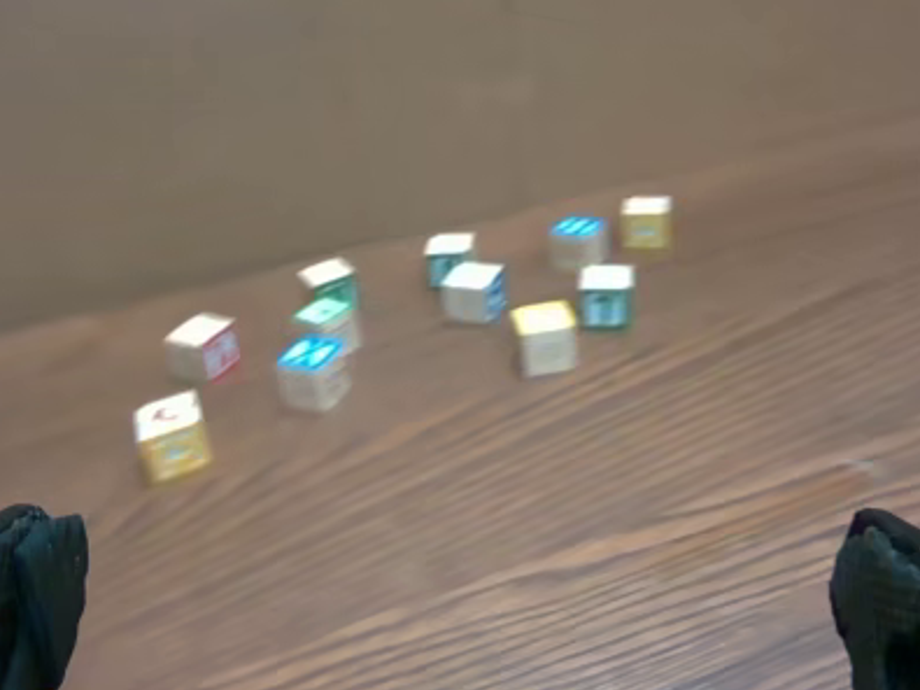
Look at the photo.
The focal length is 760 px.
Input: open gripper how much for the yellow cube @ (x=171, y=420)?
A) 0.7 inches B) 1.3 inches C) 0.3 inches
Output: B)
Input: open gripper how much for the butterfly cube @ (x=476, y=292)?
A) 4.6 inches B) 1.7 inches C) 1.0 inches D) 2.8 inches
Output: B)
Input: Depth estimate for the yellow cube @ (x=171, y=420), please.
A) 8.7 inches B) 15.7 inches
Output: B)
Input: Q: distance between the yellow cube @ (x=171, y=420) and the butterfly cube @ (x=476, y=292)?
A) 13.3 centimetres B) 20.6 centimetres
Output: B)
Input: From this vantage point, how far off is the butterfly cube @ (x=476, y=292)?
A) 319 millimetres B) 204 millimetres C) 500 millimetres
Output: C)
